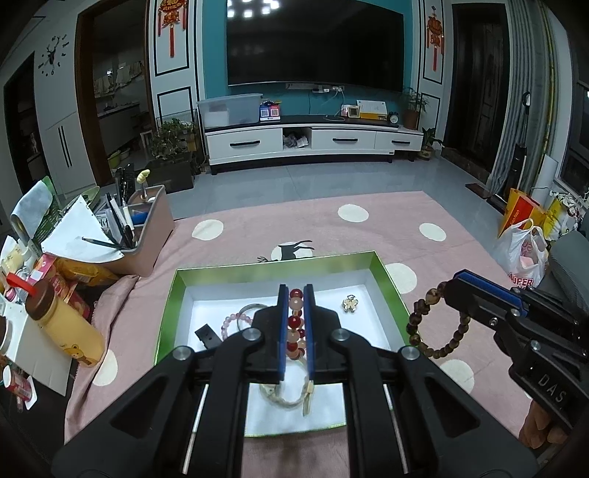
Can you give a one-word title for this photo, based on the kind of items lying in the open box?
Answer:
Jewellery
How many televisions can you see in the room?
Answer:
There is one television.
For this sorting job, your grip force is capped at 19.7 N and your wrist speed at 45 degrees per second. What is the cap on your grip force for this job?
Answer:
My grip force is capped at 19.7 N.
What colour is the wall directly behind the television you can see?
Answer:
Teal blue
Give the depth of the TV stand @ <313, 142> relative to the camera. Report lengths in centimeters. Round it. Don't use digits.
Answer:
One hundred seventy-six centimetres.
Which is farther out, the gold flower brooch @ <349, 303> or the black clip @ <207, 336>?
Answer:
The gold flower brooch.
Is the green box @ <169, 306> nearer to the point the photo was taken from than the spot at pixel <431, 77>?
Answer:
Yes.
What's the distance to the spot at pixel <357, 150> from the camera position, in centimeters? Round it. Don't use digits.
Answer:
One hundred eighty-eight centimetres.
